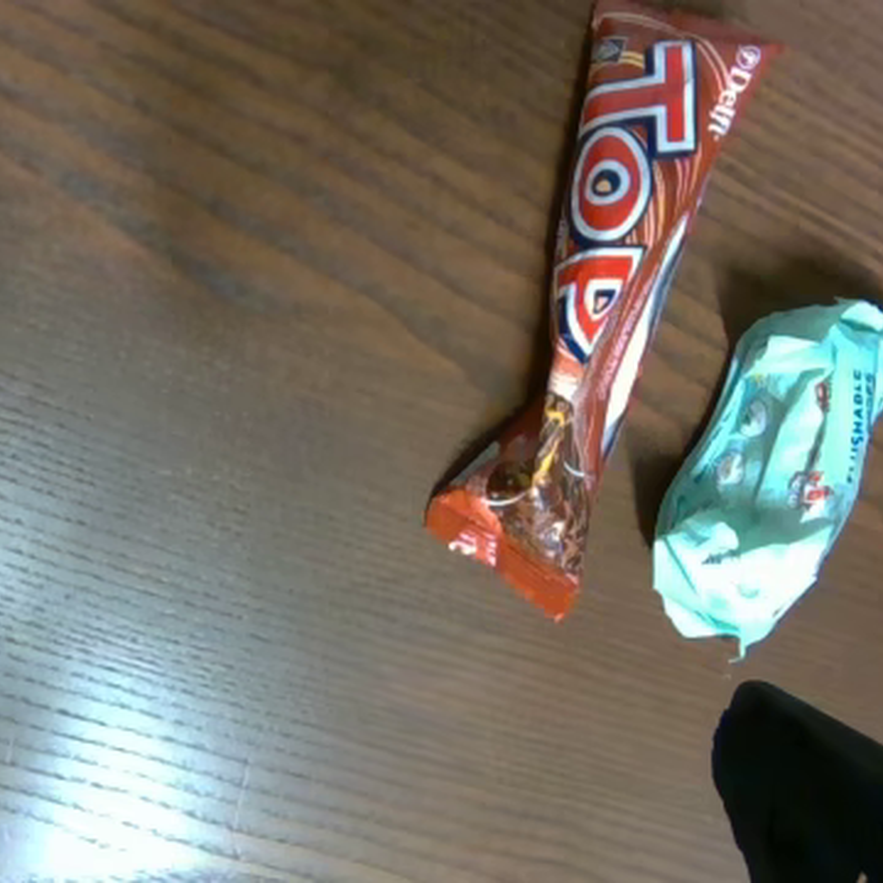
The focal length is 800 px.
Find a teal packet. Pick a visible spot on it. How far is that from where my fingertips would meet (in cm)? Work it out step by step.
Where the fingertips would meet: pixel (328, 725), depth ≈ 9.5 cm
Teal packet: pixel (756, 506), depth ≈ 24.2 cm
Ahead = object depth - fingertip depth = 24.2 - 9.5 = 14.7 cm
Right of the fingertips ≈ 13.0 cm
Down from the fingertips ≈ -1.5 cm
Straight-line distance = sqrt(ahead^2 + right^2 + down^2) = sqrt(14.7^2 + 13.0^2 + (-1.5)^2) = 19.7 cm
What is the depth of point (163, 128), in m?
0.22
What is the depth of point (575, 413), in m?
0.23
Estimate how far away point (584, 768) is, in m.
0.29
